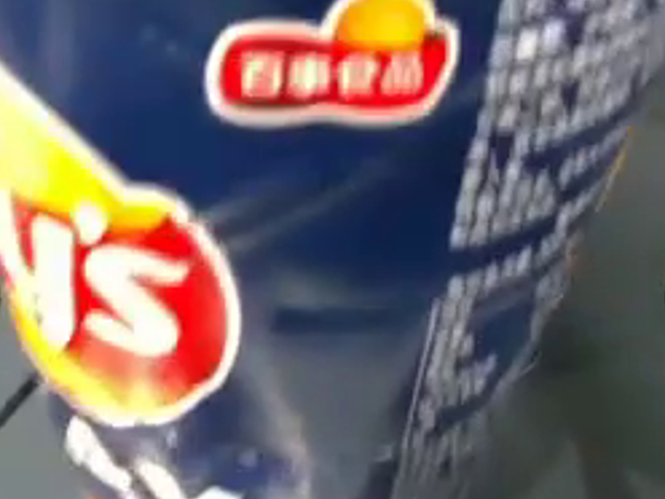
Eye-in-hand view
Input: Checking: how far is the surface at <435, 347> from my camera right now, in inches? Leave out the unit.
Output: 3.1
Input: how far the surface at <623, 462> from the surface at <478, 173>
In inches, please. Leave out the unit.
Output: 8.0
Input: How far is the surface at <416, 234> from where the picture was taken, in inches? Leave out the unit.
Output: 2.6
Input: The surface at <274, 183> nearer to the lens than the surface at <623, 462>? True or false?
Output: True.
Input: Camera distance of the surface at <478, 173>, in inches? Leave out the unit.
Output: 2.5
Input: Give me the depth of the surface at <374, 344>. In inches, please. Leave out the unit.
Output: 2.9
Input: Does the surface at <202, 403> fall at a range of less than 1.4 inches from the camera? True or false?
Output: False.
